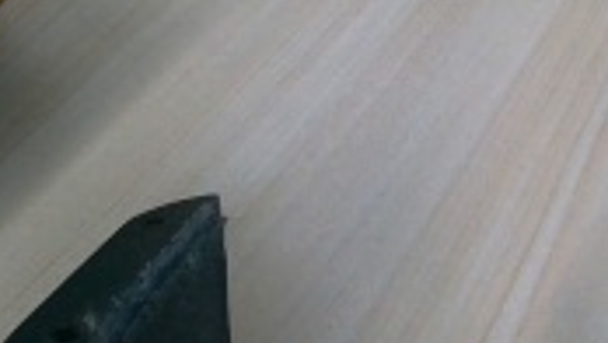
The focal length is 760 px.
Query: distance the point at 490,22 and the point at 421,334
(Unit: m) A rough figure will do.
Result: 0.08 m
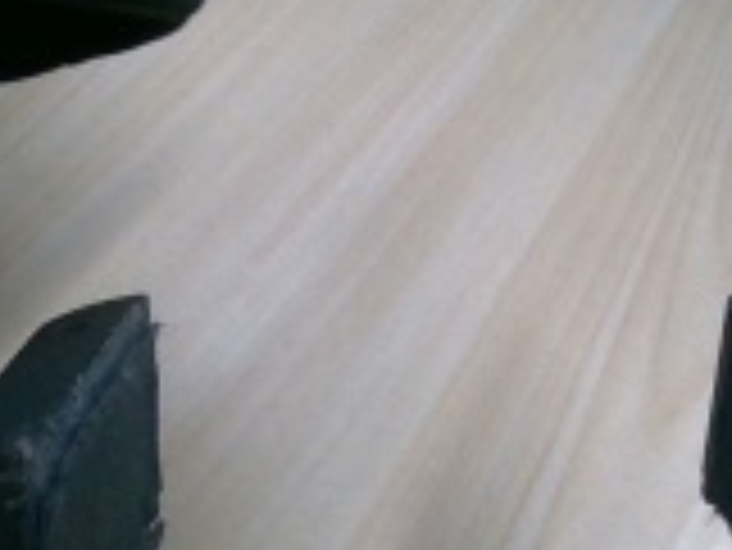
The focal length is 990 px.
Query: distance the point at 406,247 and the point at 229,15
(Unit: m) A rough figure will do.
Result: 0.08 m
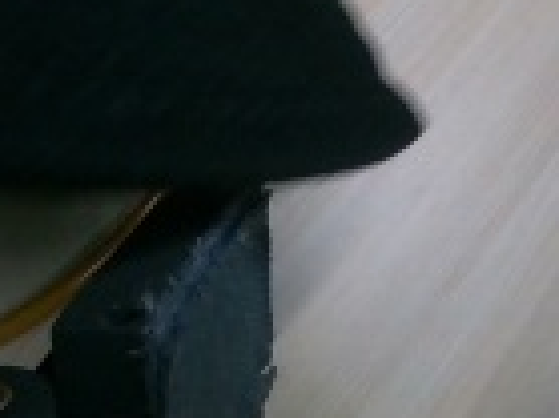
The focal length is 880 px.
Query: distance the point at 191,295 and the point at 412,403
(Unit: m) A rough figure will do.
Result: 0.11 m
